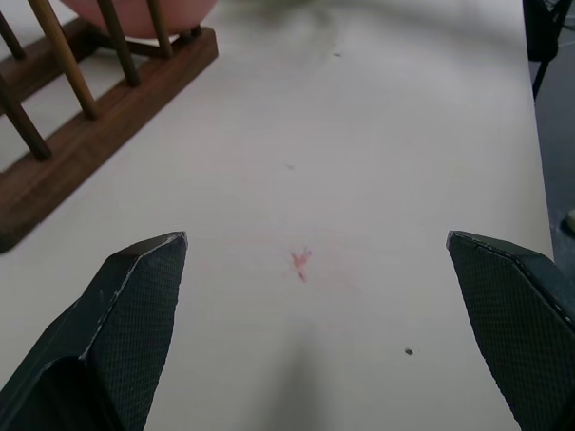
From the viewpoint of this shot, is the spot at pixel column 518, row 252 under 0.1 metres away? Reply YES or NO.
YES
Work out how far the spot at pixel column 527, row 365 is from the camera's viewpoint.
0.070 metres
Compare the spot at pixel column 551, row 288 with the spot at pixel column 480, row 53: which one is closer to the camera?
The spot at pixel column 551, row 288
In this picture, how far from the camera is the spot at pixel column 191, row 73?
0.267 metres
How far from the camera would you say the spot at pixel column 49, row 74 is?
0.270 metres
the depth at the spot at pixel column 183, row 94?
0.260 metres
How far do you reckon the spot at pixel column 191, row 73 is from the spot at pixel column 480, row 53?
0.224 metres
